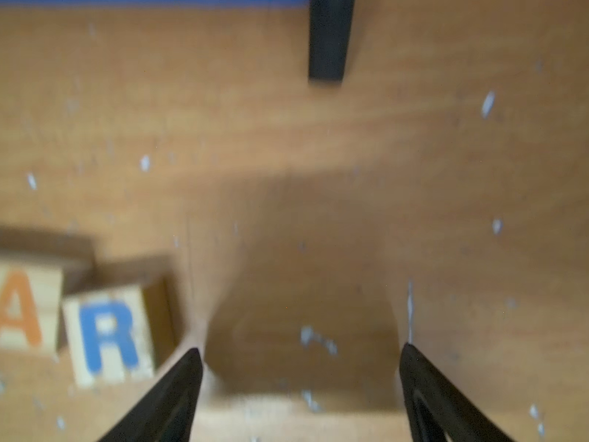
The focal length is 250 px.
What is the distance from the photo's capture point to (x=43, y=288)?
84mm

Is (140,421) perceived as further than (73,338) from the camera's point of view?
No

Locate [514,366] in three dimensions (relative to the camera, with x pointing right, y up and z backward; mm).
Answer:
(89, -55, -101)

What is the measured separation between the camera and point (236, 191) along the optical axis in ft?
0.320

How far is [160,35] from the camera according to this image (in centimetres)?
9.6

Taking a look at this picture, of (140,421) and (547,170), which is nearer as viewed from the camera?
(140,421)

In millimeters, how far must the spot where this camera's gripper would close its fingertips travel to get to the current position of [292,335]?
9

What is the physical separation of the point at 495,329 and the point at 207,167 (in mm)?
130

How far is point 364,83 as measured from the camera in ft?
0.320

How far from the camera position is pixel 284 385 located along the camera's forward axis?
10.0 centimetres

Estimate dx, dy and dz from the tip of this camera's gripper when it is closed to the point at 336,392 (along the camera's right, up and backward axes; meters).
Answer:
(0.018, -0.014, -0.005)

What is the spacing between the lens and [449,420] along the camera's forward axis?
66 mm

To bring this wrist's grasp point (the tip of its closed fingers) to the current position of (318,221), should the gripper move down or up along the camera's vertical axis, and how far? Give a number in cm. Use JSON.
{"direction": "up", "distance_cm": 5.0}

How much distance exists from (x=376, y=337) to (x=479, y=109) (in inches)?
3.67

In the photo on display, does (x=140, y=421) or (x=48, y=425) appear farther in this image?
(x=48, y=425)

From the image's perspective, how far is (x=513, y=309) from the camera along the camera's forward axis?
101 mm

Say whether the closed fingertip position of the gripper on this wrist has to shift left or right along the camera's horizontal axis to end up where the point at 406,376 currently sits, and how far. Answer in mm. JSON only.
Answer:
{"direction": "right", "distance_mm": 41}

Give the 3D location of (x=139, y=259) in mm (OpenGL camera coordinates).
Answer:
(-62, -14, -97)

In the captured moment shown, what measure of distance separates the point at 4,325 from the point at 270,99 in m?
0.121

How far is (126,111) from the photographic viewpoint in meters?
0.096

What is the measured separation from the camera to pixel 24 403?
0.099 m

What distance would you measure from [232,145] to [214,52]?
0.034 metres

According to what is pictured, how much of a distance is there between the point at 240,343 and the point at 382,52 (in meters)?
0.121

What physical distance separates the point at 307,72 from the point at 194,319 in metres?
0.100

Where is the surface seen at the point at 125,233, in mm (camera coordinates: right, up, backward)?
(-67, -4, -97)
